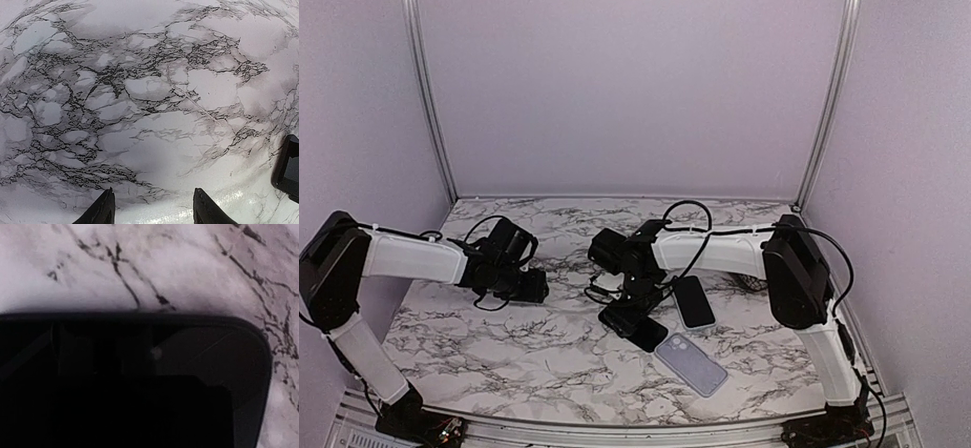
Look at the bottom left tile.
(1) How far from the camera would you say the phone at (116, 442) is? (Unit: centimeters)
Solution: 7.8 centimeters
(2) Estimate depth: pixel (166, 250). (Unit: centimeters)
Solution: 7.3 centimeters
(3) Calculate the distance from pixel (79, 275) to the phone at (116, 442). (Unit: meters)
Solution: 0.042 meters
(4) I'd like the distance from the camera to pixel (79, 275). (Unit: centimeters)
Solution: 7.1 centimeters
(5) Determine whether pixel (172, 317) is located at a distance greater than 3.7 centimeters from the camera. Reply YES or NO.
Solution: YES
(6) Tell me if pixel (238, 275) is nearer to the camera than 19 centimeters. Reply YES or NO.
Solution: YES
